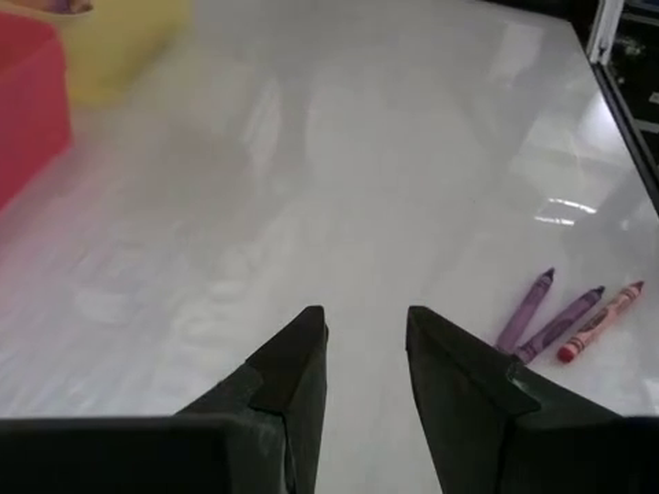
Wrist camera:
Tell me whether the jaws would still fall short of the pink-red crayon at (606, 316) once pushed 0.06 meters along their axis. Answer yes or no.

Yes

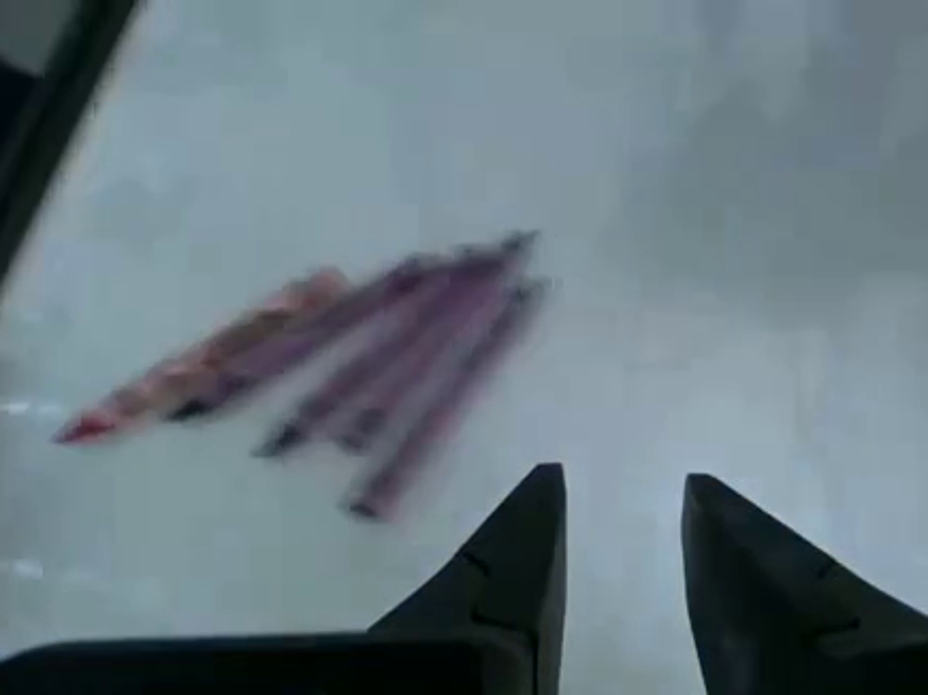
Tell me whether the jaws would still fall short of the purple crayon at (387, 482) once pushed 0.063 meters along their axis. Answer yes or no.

Yes

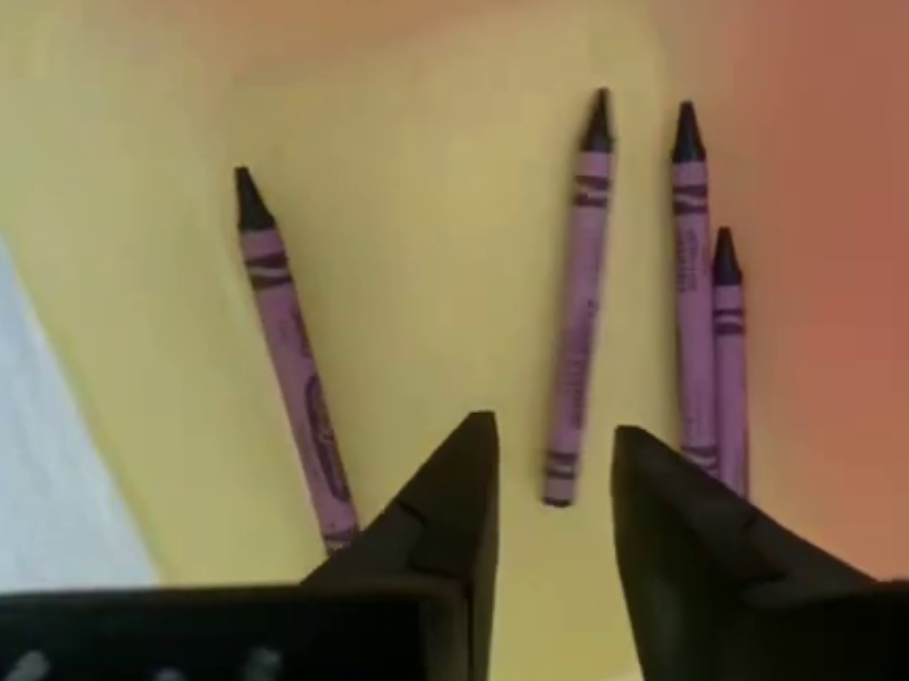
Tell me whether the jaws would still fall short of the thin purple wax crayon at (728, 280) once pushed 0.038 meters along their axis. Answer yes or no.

Yes

